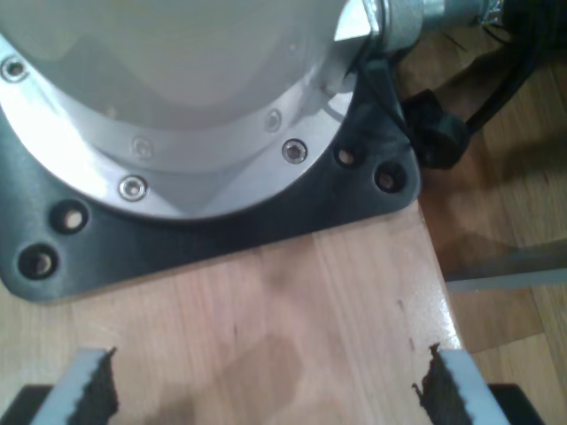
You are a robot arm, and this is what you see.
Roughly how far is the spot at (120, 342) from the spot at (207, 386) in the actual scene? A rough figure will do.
About 0.03 m
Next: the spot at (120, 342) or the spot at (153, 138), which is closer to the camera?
The spot at (153, 138)
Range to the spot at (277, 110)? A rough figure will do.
About 0.15 m
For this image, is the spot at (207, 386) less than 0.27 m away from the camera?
Yep
